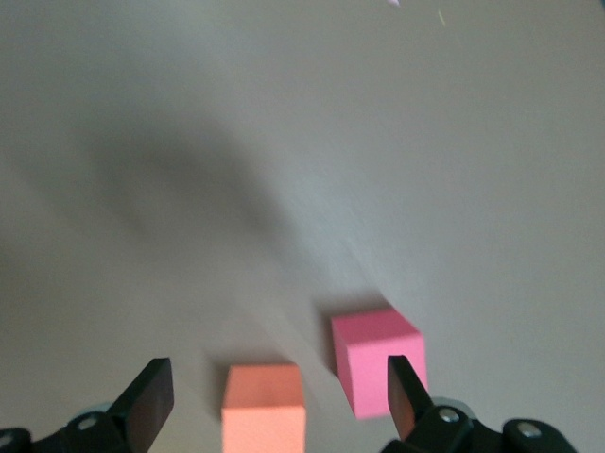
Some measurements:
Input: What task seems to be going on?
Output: Picking up a block
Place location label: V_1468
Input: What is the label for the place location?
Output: V_1468
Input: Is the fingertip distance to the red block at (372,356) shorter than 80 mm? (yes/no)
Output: No.
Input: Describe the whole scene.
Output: Two black gripper fingers reach in from the bottom of the view over a plain grey surface. An orange block sits between them, and a pink block is beside it, partly hidden by the right finger. Soft shadows fall across the surface, and the rest of it is mostly bare.
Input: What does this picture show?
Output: A gripper's view of two coloured blocks on a plain grey surface.
